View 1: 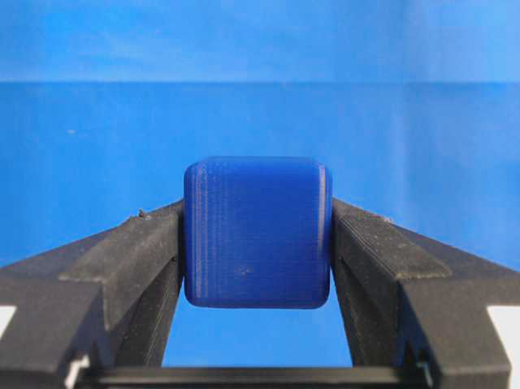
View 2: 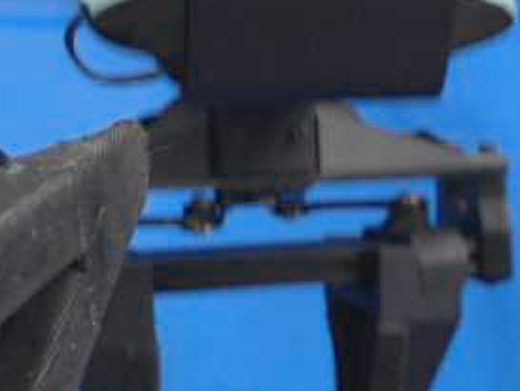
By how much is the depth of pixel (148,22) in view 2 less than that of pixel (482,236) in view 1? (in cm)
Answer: 12.2 cm.
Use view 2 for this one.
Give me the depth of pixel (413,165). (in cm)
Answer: About 32.0 cm.
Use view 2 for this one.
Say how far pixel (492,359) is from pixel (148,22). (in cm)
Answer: About 26.4 cm.
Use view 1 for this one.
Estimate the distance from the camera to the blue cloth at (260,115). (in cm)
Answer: About 39.7 cm.
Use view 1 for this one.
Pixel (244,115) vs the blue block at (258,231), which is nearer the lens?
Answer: The blue block at (258,231).
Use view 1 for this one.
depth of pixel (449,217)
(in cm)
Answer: About 40.1 cm.
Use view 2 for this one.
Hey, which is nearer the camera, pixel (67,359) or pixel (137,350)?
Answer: Pixel (67,359).
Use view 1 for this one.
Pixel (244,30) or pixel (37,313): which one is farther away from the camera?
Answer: Pixel (244,30).
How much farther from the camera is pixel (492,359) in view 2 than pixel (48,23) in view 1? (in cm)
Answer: 9.5 cm.
